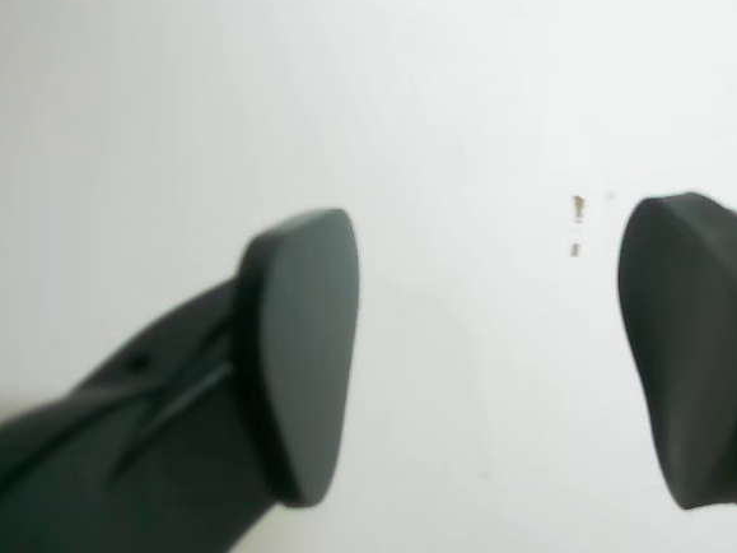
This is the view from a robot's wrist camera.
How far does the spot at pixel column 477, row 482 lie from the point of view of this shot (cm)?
Roughly 18.5 centimeters from the viewpoint.

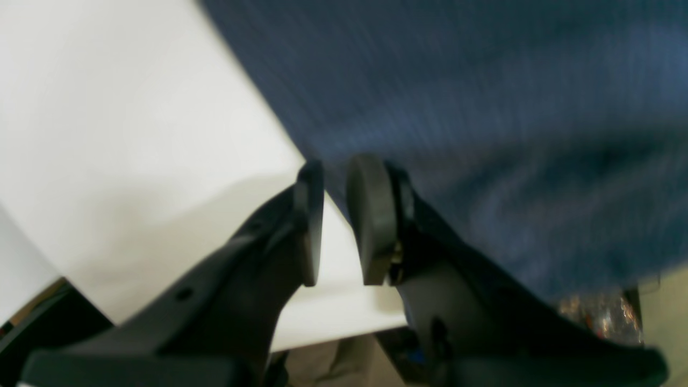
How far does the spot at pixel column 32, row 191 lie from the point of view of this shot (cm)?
Roughly 25.6 centimeters from the viewpoint.

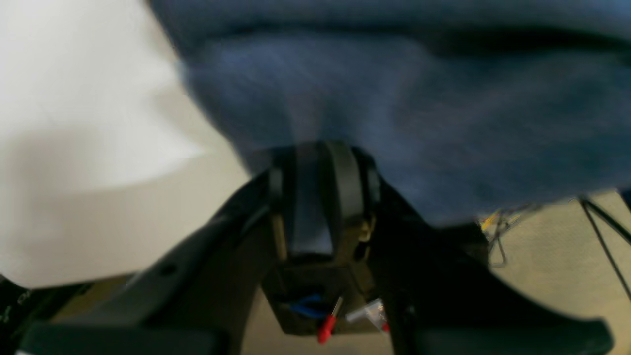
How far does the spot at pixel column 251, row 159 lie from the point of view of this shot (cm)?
Roughly 12.6 centimeters from the viewpoint.

